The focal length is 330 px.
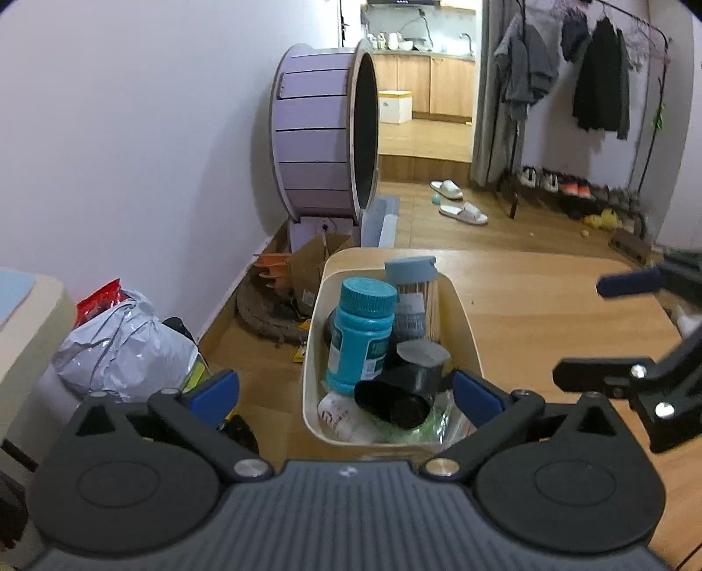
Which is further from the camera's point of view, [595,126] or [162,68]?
[595,126]

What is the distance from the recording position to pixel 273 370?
966mm

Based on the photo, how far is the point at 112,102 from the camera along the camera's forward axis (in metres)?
0.465

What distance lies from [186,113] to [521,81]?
153.8 cm

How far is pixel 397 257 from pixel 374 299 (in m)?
0.261

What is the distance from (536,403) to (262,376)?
3.086 ft

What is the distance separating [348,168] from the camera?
100.7 centimetres

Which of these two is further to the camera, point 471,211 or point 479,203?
point 479,203

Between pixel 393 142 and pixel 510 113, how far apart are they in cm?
103.9

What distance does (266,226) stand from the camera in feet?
4.401

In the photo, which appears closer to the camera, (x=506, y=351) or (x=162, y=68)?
(x=506, y=351)

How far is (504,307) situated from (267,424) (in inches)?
27.14

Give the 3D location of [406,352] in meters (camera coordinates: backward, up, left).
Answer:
(-0.256, -0.044, -0.047)

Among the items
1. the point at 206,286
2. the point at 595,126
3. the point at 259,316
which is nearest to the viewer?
the point at 206,286

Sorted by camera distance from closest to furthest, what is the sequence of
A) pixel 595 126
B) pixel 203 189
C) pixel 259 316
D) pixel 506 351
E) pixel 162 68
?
pixel 506 351 < pixel 162 68 < pixel 203 189 < pixel 259 316 < pixel 595 126

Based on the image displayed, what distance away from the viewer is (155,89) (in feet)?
1.870

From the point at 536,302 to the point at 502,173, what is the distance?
1719 mm

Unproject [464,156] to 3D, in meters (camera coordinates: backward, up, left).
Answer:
(-2.022, 0.973, -0.815)

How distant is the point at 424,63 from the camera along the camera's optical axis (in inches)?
104.57

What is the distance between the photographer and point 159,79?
22.48 inches

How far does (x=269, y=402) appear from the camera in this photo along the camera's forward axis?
87.9cm

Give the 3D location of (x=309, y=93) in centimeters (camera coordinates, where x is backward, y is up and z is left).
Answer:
(-91.5, 66.2, 12.0)

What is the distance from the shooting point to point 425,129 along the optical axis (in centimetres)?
263.3
